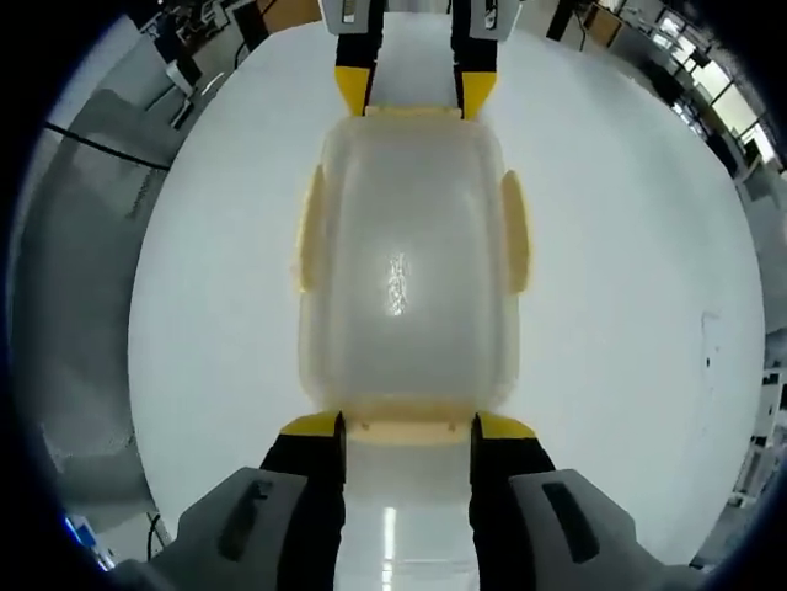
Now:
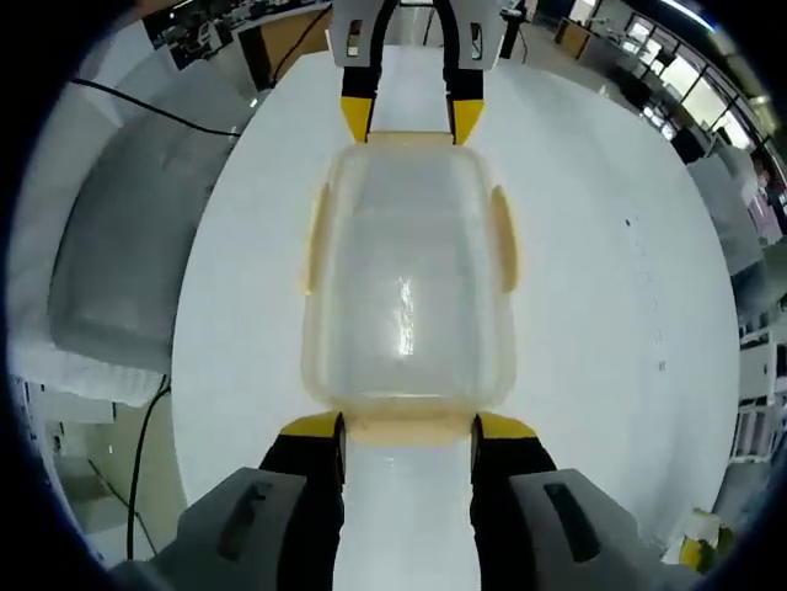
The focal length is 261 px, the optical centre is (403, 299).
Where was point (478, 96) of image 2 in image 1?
moved
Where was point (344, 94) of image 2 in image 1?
moved
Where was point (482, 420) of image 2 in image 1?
on the gripper
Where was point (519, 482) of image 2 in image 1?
on the gripper
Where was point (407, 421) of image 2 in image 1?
moved
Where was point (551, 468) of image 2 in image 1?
on the gripper
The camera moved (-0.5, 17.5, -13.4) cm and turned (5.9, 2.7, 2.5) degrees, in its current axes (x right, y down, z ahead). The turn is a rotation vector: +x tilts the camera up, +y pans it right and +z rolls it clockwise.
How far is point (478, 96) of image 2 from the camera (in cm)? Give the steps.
Match in image 1: it moved, so can't triangulate
Depth ≈ 12.6 cm
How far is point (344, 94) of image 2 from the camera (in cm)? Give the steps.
Match in image 1: it moved, so can't triangulate
Depth ≈ 12.6 cm
